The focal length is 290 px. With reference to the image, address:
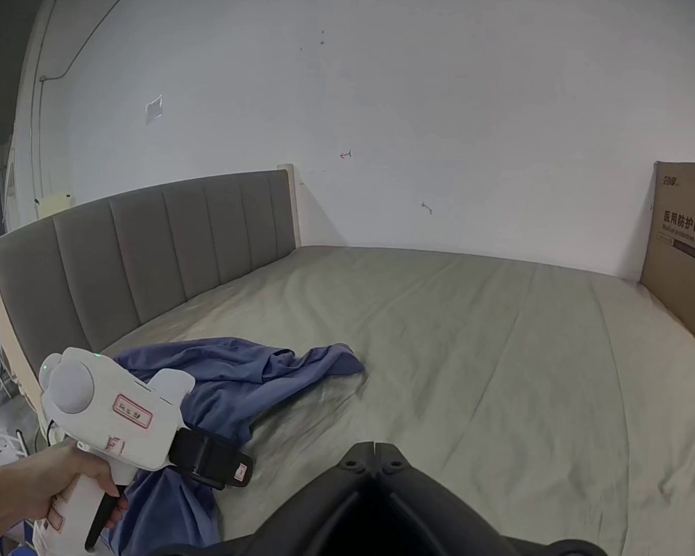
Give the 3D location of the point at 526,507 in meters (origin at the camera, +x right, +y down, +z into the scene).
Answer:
(0.169, 0.212, 0.179)

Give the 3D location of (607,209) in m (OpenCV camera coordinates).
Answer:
(0.929, -0.296, 0.765)

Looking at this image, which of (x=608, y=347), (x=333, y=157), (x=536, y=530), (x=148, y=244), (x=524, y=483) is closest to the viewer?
(x=536, y=530)

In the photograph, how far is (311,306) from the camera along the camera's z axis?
0.66 m

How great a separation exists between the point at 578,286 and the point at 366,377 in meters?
0.75

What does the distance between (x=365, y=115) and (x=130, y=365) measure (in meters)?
1.12

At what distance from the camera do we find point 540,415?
0.29 m

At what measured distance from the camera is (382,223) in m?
1.18

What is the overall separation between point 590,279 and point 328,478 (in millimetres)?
1078

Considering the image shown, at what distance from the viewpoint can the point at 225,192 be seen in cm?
90.8

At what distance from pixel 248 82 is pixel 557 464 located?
1.72 meters

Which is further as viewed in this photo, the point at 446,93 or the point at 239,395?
the point at 446,93

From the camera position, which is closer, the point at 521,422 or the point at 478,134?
the point at 521,422

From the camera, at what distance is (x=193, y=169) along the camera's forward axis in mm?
1537

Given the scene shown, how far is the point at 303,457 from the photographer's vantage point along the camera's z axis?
0.901ft

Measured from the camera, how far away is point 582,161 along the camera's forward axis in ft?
2.51

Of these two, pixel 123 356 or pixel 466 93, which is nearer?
pixel 123 356

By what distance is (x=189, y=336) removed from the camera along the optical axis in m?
0.57

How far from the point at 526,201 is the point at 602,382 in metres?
0.78

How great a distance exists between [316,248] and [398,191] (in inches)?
16.37

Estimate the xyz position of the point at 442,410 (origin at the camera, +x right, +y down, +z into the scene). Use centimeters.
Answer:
(12.0, 16.5, 32.6)

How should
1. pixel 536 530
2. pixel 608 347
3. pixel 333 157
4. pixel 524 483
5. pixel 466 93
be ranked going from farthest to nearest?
pixel 333 157, pixel 466 93, pixel 608 347, pixel 524 483, pixel 536 530

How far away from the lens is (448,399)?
34.2cm
